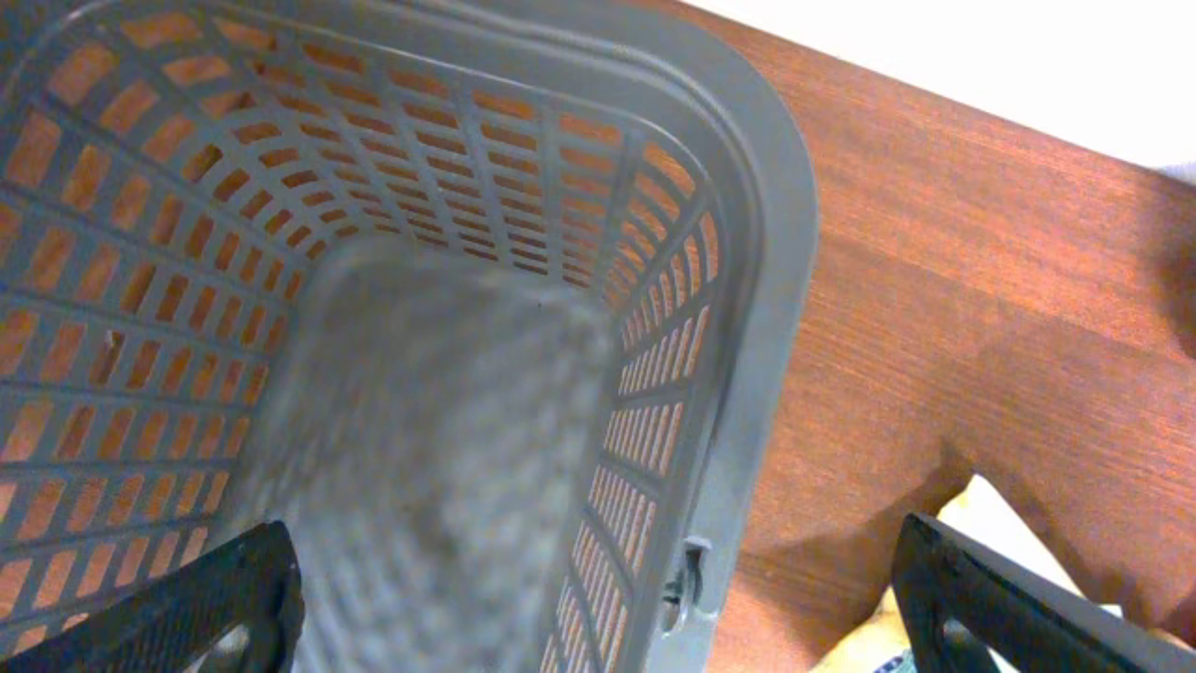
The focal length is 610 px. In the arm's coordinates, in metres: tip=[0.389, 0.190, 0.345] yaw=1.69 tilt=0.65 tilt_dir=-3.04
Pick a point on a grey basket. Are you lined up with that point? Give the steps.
Grey basket: pixel (445, 212)
Going straight down, the gripper lands at: (591, 478)
Offset right in the image ≈ -0.089 m
Offset up in the image ≈ 0.157 m
Image right, in the arm's axes = (cos(yaw), sin(yaw)) = (cos(1.69), sin(1.69)) = (-0.119, 0.993)
Image up, in the arm's axes = (-sin(yaw), cos(yaw)) = (-0.993, -0.119)
Move = offset right × image right + offset up × image up = -0.089 × (-0.119, 0.993) + 0.157 × (-0.993, -0.119) = (-0.145, -0.107) m
New position = tip + move = (0.389, 0.190) + (-0.145, -0.107) = (0.244, 0.083) m
Distance to move = √((-0.145)² + (-0.107)²) = 0.180 m
Lined up (within 0.02 m)? 0.180 ≥ 0.02, so no
